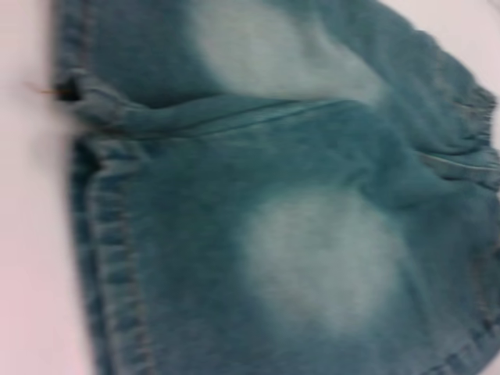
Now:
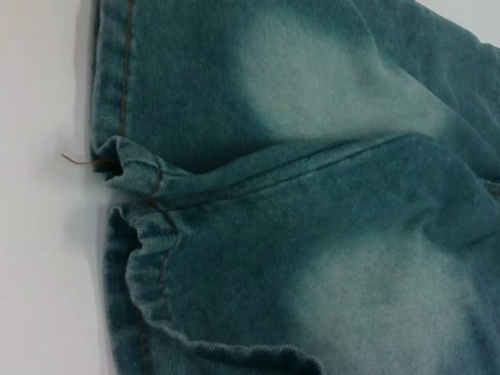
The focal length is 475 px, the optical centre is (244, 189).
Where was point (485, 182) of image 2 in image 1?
[418, 153]
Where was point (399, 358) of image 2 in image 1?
[336, 298]
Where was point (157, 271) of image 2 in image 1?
[115, 195]
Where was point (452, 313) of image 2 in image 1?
[385, 264]
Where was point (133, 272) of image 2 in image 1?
[92, 192]
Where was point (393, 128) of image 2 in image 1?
[334, 96]
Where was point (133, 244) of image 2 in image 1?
[92, 168]
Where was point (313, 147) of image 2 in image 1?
[261, 101]
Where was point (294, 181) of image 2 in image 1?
[243, 129]
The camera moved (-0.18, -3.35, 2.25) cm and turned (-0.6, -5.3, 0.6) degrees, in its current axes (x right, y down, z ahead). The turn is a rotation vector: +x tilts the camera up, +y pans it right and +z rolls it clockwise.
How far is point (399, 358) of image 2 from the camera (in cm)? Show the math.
Same point in image 1: (336, 298)
Lens distortion: small
Without the rotation = (336, 298) rotated by (0.6, 5.3, -0.6) degrees = (383, 294)
Shift in y = 294 - 358 = -64 px
Pixels from centre = 294 - 189 = 105 px
Depth = (focal length * move down - pixels from centre * move ahead) / shift = (475 * (-3.35) - 105 * 2.25) / (-64) = (-1591.25 - 236.25) / (-64) = -1827.5 / (-64) = 28.6 cm
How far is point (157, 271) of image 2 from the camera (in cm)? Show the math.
Same point in image 1: (115, 195)
Lens distortion: small
Without the rotation = (115, 195) rotated by (0.6, 5.3, -0.6) degrees = (161, 191)
Shift in y = 191 - 271 = -80 px
Pixels from centre = 191 - 189 = 2 px
Depth = (focal length * move down - pixels from centre * move ahead) / shift = (475 * (-3.35) - 2 * 2.25) / (-80) = (-1591.25 - 4.5) / (-80) = -1595.75 / (-80) = 19.9 cm
